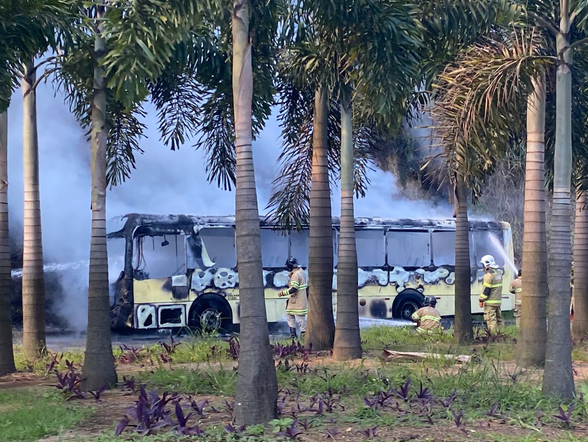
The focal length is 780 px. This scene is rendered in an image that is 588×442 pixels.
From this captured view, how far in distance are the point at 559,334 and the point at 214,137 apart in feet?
20.6

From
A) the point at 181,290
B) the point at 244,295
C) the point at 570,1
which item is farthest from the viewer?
the point at 181,290

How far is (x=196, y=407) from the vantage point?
719 cm

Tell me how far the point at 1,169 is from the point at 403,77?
19.5 feet

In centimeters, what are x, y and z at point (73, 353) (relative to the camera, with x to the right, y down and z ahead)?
(-373, 222, 1312)

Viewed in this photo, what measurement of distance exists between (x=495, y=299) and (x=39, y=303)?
937cm

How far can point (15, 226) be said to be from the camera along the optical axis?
21.8m

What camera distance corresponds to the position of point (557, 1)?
891 cm

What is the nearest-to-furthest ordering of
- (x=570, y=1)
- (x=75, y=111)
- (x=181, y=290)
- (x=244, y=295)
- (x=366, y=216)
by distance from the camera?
(x=244, y=295) < (x=570, y=1) < (x=75, y=111) < (x=181, y=290) < (x=366, y=216)

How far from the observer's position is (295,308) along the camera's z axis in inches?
615

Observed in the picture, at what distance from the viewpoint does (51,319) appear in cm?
1959

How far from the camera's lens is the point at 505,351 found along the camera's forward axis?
12100mm

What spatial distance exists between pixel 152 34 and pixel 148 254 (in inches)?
397

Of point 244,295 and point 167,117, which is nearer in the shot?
point 244,295

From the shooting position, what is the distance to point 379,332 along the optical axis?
1611 centimetres

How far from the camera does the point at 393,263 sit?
64.1ft

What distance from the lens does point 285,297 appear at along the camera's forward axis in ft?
59.7

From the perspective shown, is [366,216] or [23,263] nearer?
[23,263]

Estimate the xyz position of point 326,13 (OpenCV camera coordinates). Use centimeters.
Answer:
(34, -212, 806)

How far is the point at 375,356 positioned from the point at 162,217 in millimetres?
6958

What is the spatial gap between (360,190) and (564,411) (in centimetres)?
849

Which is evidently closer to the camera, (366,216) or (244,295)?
(244,295)

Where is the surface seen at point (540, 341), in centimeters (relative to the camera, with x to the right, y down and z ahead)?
(327, 160, 1029)
